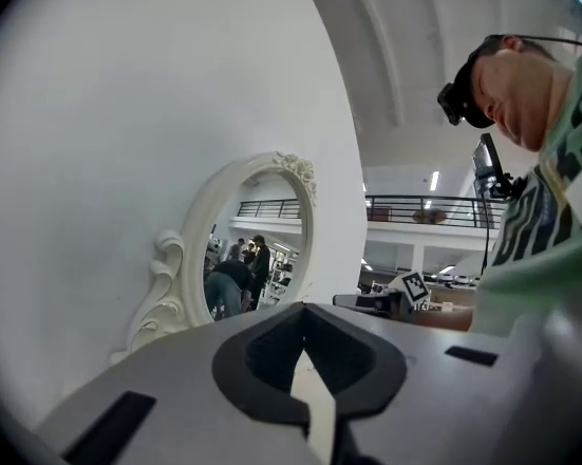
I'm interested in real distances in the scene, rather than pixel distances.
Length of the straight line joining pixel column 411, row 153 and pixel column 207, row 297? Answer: ~6.01 m
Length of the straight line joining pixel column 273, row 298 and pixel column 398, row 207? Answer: ~4.30 m
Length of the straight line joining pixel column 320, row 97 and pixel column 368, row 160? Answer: ~5.24 m
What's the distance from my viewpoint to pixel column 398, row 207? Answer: ~3.65 m
